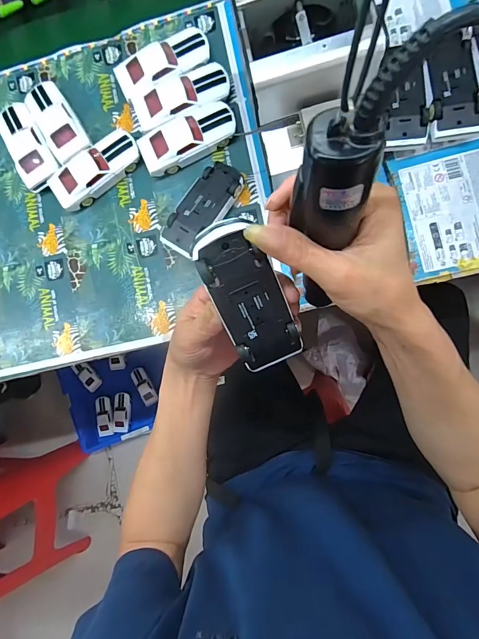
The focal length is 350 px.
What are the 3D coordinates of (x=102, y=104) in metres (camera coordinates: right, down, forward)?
(-0.200, -0.313, 0.513)

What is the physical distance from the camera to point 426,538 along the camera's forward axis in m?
0.316

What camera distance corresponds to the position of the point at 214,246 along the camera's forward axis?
0.248 m

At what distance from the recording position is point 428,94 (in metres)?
0.409

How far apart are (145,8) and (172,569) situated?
79.1cm

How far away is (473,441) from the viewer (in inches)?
12.46

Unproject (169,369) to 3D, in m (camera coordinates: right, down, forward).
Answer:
(-0.075, 0.054, 0.378)

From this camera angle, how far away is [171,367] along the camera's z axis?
1.238 ft

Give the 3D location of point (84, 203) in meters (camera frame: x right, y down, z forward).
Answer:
(-0.218, -0.164, 0.497)

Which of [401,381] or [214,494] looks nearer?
[401,381]

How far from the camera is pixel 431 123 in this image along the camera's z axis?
40.8 cm

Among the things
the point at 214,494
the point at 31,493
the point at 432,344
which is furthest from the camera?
the point at 31,493

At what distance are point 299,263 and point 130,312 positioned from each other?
324 millimetres

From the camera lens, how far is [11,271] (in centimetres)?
51.6

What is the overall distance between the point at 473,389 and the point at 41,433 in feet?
4.817

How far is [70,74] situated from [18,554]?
152.6 centimetres

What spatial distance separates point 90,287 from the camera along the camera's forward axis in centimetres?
49.6

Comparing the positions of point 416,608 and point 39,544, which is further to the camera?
point 39,544

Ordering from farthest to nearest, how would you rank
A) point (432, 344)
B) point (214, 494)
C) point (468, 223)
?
point (214, 494) > point (468, 223) > point (432, 344)

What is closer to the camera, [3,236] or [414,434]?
[414,434]

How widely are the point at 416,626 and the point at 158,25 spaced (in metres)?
0.716

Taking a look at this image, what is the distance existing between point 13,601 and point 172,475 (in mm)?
1569

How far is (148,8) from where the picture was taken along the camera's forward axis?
1.852 ft
